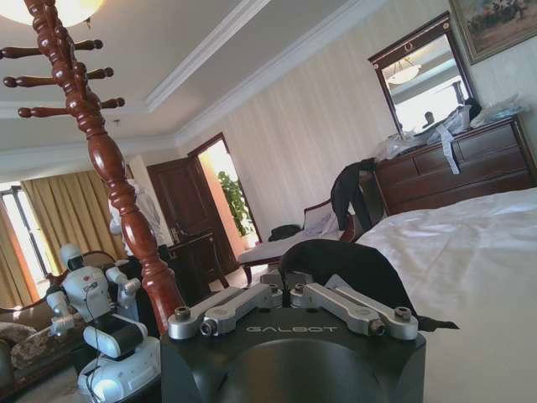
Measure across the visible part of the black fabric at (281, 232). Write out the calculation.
True span ~ 40.8 cm
Edges: (270, 236), (299, 226)
Span in pixels = sqrt((299 - 270)**2 + (236 - 226)**2) = 31 px
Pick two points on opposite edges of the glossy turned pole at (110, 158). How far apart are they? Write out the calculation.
True span ~ 7.8 cm
Edges: (94, 166), (121, 154)
Span in pixels = sqrt((121 - 94)**2 + (166 - 154)**2) = 30 px
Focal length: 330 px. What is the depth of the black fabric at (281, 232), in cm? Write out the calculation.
Distance from the camera = focal length * true span / span in pixels = 330 * 40.8 / 31 = 434.3 cm
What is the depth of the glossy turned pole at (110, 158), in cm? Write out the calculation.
Distance from the camera = focal length * true span / span in pixels = 330 * 7.8 / 30 = 85.8 cm
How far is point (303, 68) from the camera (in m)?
3.86
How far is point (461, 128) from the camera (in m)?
2.62
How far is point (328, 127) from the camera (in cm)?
383.9
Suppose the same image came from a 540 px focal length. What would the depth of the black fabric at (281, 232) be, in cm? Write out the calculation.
Distance from the camera = focal length * true span / span in pixels = 540 * 40.8 / 31 = 710.7 cm
